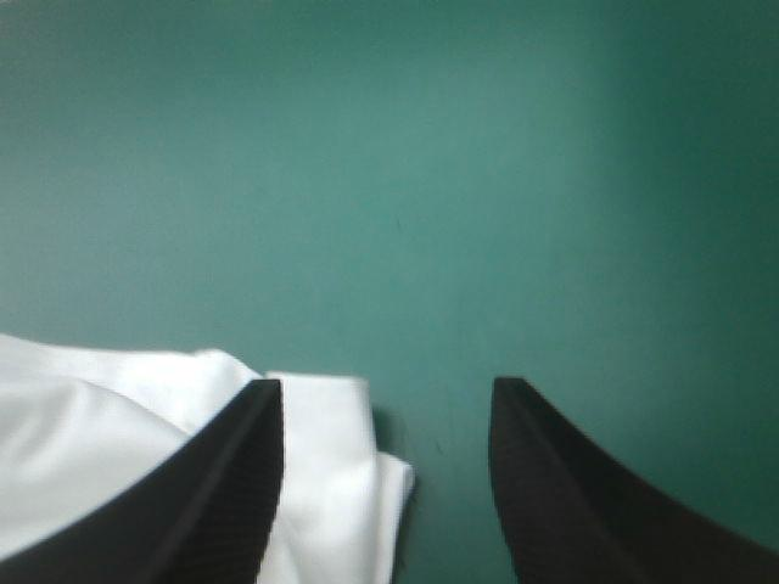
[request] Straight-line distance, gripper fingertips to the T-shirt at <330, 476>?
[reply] 2.5 inches in a straight line.
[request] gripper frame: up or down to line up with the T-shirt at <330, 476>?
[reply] Move the gripper down.
